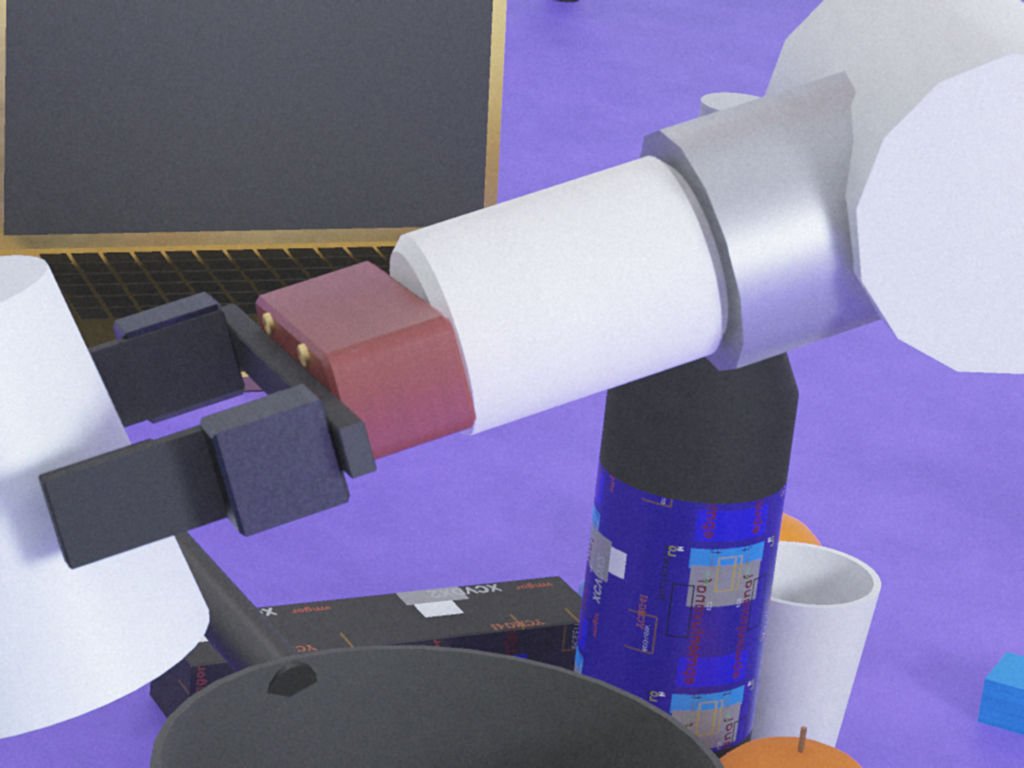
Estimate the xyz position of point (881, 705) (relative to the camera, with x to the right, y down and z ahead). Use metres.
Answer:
(0.167, 0.145, 1.399)

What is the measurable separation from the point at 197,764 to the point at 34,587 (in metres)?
0.461

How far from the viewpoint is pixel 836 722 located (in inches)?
52.02

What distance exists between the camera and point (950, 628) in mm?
1485

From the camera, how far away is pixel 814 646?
1.292 m

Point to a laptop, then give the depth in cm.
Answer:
(237, 141), 186.3 cm

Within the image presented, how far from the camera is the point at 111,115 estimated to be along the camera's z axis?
1.831 m

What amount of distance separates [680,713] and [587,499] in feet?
1.174

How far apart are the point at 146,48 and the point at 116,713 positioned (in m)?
0.614

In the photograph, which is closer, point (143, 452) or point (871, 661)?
point (143, 452)

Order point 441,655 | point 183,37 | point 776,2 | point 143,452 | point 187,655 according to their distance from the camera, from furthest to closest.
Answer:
point 776,2 > point 183,37 > point 187,655 > point 441,655 > point 143,452

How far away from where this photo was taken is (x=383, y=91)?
188.8cm

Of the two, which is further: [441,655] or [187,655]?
[187,655]

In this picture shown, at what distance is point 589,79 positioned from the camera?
2364 millimetres

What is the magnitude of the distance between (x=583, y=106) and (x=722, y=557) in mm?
1107

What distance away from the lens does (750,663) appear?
49.22 inches

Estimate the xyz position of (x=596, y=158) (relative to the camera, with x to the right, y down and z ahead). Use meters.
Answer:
(0.059, -0.158, 2.168)

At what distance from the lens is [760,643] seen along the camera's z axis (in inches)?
49.38
